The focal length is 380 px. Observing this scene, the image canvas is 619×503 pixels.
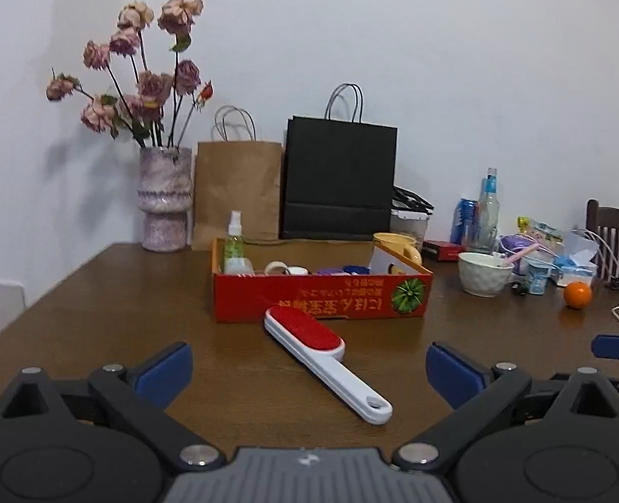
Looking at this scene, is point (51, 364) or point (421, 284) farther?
point (421, 284)

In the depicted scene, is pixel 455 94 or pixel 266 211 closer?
pixel 266 211

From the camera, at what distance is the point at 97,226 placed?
2.940ft

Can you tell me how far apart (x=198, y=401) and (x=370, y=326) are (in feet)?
0.919

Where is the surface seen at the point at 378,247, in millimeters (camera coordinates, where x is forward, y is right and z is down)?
(760, 140, -9)

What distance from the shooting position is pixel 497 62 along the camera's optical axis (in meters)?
0.941

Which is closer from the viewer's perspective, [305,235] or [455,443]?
[455,443]

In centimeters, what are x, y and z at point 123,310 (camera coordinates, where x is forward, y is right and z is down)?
(49.6, -27.1, 8.7)

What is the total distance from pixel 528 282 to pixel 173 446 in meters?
0.851

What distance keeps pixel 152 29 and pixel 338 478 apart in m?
1.047

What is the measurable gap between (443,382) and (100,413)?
0.114 metres

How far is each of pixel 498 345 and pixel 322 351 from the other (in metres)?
0.271

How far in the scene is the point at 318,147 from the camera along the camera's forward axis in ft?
2.733

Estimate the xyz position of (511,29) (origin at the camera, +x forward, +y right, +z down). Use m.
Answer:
(0.918, 0.646, -0.710)

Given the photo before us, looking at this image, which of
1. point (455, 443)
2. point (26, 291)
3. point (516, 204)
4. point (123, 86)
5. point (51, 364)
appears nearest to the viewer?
point (455, 443)

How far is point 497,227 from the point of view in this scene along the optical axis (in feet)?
3.500

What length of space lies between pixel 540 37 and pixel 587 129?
37.5cm

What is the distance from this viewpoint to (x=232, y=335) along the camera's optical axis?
0.467 metres

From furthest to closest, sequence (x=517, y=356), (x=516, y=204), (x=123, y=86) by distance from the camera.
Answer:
1. (x=516, y=204)
2. (x=123, y=86)
3. (x=517, y=356)

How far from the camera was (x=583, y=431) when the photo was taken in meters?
0.055

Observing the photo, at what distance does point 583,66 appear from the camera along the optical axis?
0.977m

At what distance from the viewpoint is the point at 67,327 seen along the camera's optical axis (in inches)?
16.49

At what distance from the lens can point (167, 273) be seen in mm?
682
